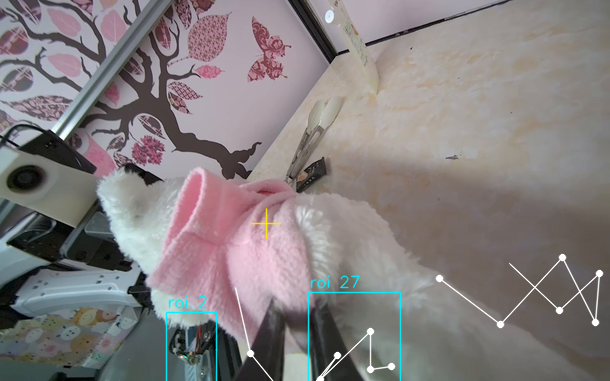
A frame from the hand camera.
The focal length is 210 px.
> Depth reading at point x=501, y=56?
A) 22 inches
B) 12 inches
B)
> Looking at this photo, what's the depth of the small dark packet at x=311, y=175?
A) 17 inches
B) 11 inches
A)
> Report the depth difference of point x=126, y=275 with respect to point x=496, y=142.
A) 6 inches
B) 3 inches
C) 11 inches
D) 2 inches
A)
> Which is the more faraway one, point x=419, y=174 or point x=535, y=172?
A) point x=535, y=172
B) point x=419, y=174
B)
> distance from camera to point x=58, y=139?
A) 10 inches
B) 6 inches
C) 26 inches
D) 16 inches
A)
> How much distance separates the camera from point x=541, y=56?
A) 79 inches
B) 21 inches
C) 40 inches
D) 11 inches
D)
